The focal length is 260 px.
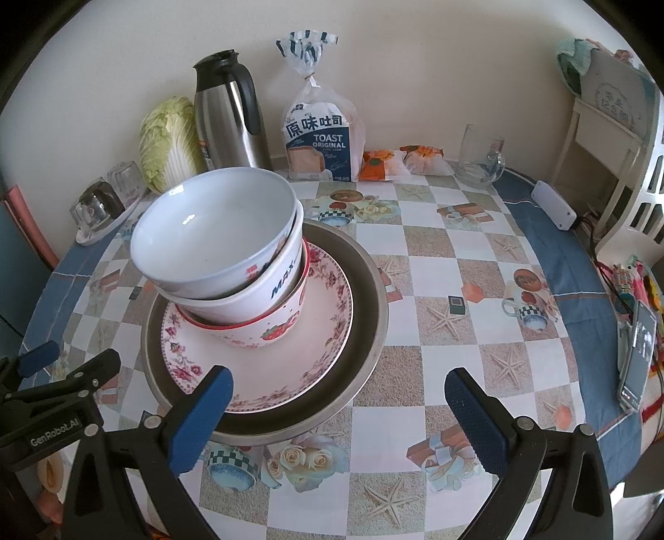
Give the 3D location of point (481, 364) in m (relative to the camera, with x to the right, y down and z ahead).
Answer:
(0.149, 0.074, 0.225)

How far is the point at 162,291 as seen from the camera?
12.5cm

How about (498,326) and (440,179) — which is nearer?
(498,326)

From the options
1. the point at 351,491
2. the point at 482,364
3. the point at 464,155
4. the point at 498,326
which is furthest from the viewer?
the point at 464,155

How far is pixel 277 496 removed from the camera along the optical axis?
16.3cm

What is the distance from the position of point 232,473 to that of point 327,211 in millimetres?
358

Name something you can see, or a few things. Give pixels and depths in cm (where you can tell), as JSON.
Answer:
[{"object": "phone", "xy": [637, 361]}, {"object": "white bowl", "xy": [211, 236], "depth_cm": 16.5}, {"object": "strawberry-print bowl", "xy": [269, 330], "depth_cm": 17.5}, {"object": "wide metal dish", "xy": [369, 315], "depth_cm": 20.2}, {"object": "pink floral plate", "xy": [307, 365], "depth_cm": 19.9}, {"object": "glass mug", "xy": [479, 158]}]

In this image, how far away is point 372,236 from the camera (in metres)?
0.339

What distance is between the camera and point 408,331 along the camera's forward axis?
0.254 meters

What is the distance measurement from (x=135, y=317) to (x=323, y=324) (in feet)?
0.907

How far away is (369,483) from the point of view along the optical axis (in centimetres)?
16.8

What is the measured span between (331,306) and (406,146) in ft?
1.344

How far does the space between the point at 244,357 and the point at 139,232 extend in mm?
139

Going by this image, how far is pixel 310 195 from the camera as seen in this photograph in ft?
1.321

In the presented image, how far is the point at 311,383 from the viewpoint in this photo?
0.168m

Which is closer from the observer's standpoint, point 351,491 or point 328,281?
point 351,491

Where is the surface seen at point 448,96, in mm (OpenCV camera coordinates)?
(236, -411, 379)

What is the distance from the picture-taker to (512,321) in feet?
0.822
